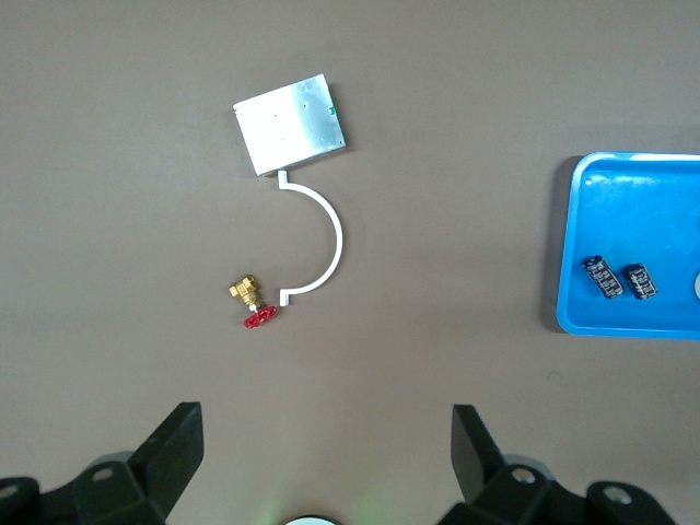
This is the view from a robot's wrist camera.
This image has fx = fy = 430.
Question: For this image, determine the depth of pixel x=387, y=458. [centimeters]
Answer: 69.2 centimetres

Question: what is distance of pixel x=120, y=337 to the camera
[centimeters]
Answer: 66.8 centimetres

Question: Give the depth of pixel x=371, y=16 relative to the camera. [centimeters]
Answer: 58.3 centimetres

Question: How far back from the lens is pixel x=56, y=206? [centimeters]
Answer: 63.6 centimetres

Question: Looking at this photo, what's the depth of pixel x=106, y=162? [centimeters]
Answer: 62.4 centimetres

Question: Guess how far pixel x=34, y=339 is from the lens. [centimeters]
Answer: 67.2 centimetres

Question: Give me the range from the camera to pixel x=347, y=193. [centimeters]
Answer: 62.3 centimetres

